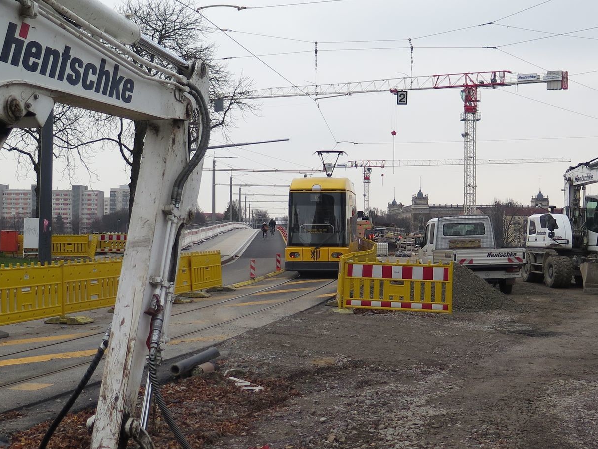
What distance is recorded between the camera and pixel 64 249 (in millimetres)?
35615

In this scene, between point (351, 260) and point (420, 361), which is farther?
point (351, 260)

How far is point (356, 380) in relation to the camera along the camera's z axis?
7673mm

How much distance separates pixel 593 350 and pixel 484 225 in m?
10.3

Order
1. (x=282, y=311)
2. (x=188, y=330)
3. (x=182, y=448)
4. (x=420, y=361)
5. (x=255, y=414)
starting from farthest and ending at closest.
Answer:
(x=282, y=311), (x=188, y=330), (x=420, y=361), (x=255, y=414), (x=182, y=448)

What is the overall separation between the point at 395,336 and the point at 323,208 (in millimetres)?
11752

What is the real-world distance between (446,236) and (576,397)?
1315 centimetres

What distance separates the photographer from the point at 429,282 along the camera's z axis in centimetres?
1393

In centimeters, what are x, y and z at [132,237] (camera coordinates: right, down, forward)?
(-104, 8, 419)

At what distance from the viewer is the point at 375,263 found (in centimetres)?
1419

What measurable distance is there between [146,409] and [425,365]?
17.1ft

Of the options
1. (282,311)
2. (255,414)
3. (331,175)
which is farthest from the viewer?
(331,175)

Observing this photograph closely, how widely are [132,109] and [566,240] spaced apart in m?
19.9

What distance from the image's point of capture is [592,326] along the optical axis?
12.3 meters

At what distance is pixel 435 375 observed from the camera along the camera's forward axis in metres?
8.01

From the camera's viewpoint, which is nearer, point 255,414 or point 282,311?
point 255,414

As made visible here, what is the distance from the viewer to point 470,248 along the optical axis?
19.5m

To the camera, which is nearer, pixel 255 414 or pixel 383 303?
pixel 255 414

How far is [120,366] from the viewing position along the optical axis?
3.92m

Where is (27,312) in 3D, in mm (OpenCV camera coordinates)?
(-4946, 1589, 12238)

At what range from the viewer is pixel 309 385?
24.5 feet

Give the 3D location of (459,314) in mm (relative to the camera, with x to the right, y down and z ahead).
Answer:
(3322, 1862, 13760)

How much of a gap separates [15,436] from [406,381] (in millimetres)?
4152
